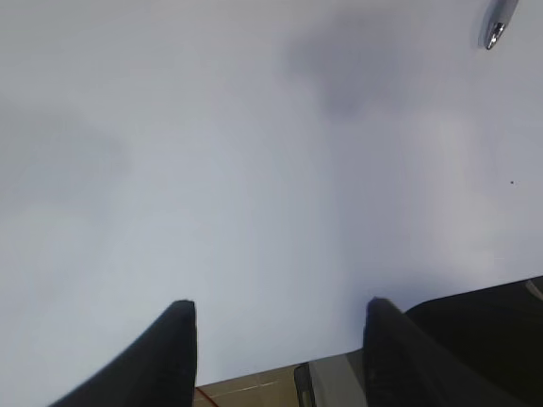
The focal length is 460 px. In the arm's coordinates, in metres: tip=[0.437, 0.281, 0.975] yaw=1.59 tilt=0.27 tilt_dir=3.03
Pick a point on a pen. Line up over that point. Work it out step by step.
Pen: pixel (501, 13)
Where the gripper would land: (265, 228)
Error right in the picture: about 0.152 m
Error up in the picture: about 0.141 m
Picture right, in the arm's axes = (cos(yaw), sin(yaw)) = (cos(1.59), sin(1.59)) = (-0.019, 1.000)
Picture up, in the arm's axes = (-sin(yaw), cos(yaw)) = (-1.000, -0.019)
Move = error right * picture right + error up * picture up = 0.152 * (-0.019, 1.000) + 0.141 * (-1.000, -0.019) = (-0.144, 0.149) m
New position = tip + move = (0.437, 0.281) + (-0.144, 0.149) = (0.293, 0.430) m
Distance to move = sqrt((-0.144)^2 + 0.149^2) = 0.207 m
Already lined up (within 0.02 m)? 0.207 >= 0.02, so no
